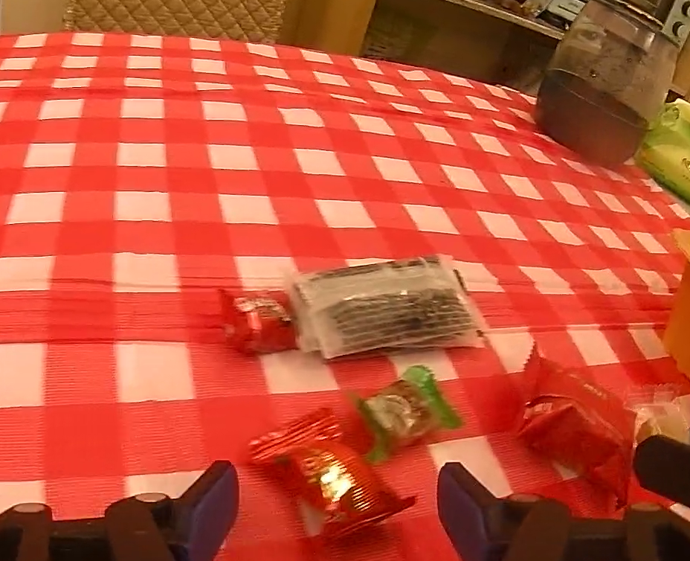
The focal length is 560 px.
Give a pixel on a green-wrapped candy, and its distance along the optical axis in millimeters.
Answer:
(404, 414), 188 millimeters

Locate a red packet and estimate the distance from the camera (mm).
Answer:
(575, 429), 194 mm

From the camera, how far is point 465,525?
0.108 meters

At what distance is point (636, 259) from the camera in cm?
36.9

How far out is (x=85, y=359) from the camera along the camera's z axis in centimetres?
18.2

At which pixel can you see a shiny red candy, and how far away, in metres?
(329,478), 0.157 metres

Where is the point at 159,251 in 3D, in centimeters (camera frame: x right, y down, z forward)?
(-8.2, -1.4, 23.6)

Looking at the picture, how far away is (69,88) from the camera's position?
33.9 centimetres

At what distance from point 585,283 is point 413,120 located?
0.623ft

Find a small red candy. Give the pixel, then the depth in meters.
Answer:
[255, 321], 0.196 meters

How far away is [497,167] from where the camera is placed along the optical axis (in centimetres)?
41.2

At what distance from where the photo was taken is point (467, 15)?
1.269m

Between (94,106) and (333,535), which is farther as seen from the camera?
(94,106)

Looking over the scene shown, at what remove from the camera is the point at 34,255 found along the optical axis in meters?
0.213

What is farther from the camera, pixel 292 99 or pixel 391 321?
pixel 292 99

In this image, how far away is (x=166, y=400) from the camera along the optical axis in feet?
0.588

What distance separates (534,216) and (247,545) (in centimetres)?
30.1

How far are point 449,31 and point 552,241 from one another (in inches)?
44.78

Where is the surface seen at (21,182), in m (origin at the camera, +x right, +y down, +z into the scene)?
(-0.166, -0.054, 0.249)

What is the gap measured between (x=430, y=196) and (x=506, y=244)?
2.24 inches

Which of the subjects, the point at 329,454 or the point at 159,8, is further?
the point at 159,8
